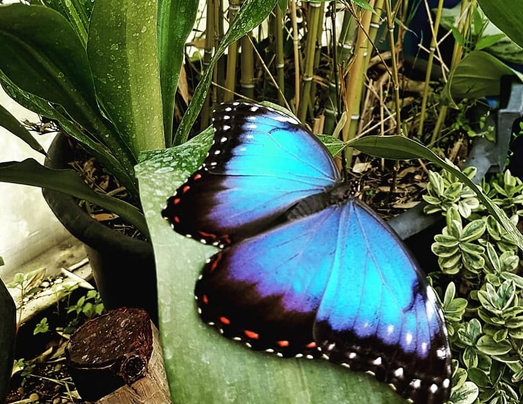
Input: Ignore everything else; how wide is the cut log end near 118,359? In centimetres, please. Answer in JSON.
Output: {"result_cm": 6.5}
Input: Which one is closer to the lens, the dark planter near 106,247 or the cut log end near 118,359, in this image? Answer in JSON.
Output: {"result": "cut log end"}
